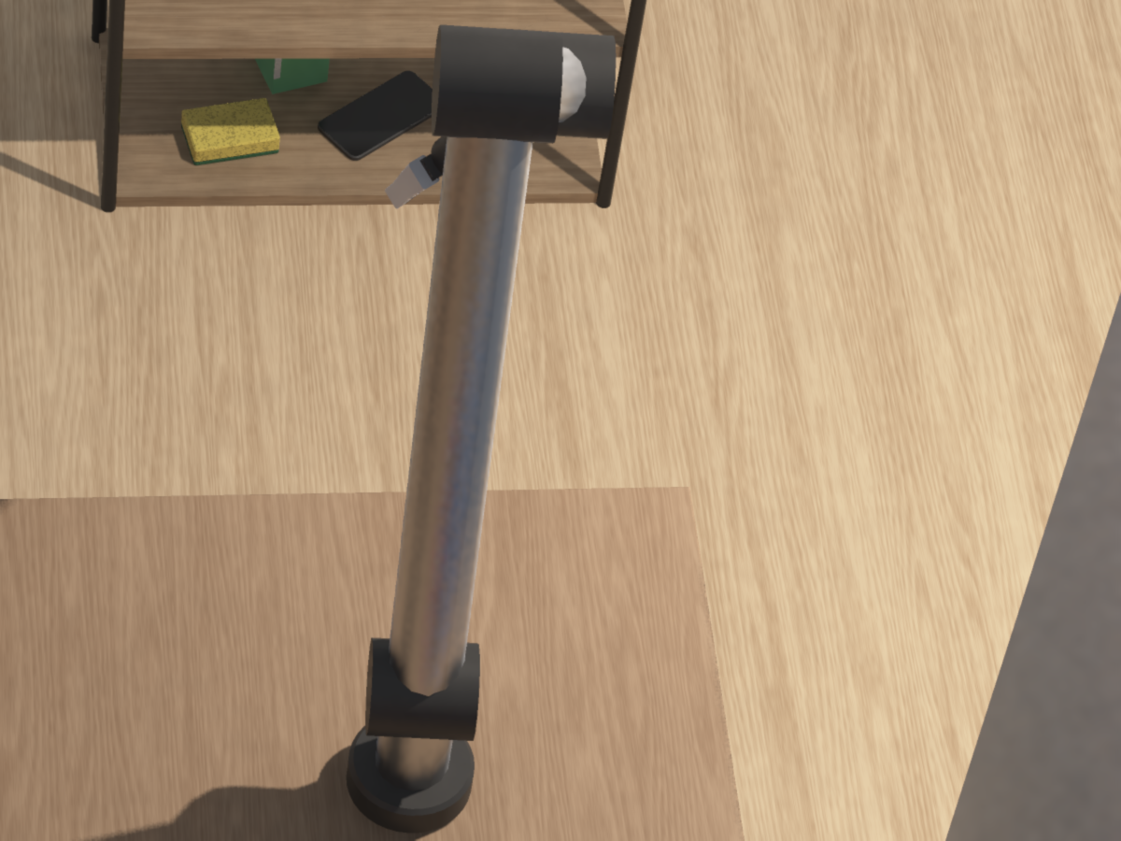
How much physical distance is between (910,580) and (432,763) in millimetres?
1460

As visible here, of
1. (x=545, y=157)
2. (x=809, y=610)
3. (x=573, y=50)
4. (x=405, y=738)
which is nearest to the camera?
(x=573, y=50)

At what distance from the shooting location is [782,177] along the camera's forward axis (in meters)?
5.489

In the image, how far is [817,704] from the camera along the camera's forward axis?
4.997 metres

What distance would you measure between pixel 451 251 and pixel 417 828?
0.644 m

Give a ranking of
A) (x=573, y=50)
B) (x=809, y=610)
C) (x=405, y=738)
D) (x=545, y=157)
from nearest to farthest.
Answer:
(x=573, y=50) → (x=405, y=738) → (x=809, y=610) → (x=545, y=157)

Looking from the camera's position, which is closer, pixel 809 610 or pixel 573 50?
pixel 573 50

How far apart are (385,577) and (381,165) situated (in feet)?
4.958

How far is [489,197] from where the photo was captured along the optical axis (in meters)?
3.308

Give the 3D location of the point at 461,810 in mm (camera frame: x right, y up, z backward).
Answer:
(-85, -334, -3809)

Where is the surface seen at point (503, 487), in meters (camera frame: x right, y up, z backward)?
(-0.065, -0.077, -5.140)

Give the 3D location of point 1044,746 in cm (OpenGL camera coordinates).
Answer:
(45.8, -30.8, -420.8)

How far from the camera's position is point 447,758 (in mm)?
3780

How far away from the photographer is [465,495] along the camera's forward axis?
3.526 m

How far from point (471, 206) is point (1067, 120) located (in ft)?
7.881

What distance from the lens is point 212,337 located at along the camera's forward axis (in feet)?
17.165

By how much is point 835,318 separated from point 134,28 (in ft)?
2.991

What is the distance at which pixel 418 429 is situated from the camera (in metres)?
3.497

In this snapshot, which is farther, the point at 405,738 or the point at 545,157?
the point at 545,157

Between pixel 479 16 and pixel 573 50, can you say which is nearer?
pixel 573 50

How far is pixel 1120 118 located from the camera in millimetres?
5614

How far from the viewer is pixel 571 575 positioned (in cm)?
398.7

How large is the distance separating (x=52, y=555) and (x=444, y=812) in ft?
1.441
